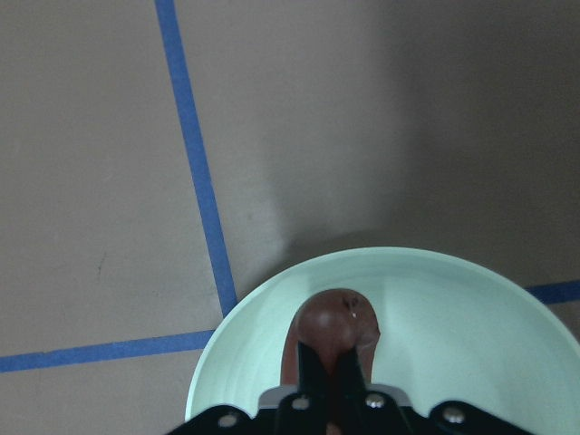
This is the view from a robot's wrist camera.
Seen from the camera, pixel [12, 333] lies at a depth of 25 centimeters.
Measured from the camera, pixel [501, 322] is 19 centimeters away.
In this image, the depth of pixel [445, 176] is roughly 20 centimeters.
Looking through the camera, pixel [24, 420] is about 26 centimeters away.
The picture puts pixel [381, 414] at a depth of 11 centimeters.
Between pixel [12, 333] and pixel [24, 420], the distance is 6 centimeters.
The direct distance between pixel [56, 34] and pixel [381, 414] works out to 24 centimeters.
